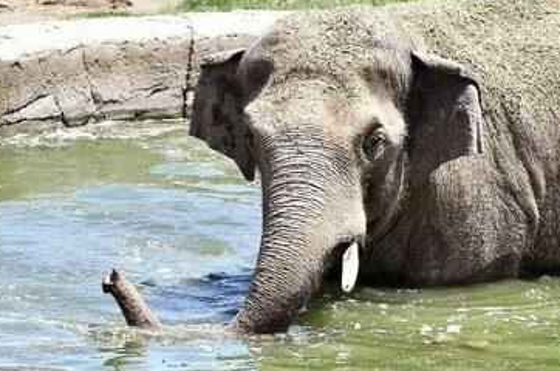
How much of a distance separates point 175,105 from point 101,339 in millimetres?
10392

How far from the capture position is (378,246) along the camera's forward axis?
16136 mm

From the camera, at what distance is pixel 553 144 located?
54.6 ft

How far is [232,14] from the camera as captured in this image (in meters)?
25.4

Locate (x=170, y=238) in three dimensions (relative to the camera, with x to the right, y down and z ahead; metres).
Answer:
(-0.51, 0.25, 18.40)

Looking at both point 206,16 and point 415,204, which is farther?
point 206,16

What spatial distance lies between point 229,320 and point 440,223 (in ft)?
4.03

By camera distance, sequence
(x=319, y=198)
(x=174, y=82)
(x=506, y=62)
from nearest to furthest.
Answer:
(x=319, y=198) → (x=506, y=62) → (x=174, y=82)

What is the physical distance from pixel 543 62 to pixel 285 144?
298 cm

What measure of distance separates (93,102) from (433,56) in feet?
28.6

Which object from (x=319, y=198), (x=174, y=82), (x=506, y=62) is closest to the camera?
(x=319, y=198)

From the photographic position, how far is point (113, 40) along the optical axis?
24.1 m

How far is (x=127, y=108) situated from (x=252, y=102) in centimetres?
962

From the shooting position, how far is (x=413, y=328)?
1522cm

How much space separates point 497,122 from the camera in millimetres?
16503

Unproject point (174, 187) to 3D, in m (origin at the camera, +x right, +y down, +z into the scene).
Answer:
(-0.55, 0.01, 20.62)

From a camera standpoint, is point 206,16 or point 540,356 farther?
point 206,16

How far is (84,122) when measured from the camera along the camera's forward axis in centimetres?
2382

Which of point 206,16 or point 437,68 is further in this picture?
point 206,16

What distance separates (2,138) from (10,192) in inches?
102

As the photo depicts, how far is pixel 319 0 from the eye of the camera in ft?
92.1

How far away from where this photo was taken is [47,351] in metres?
14.0

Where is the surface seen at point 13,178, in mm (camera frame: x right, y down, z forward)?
(-1404, -37, 20793)
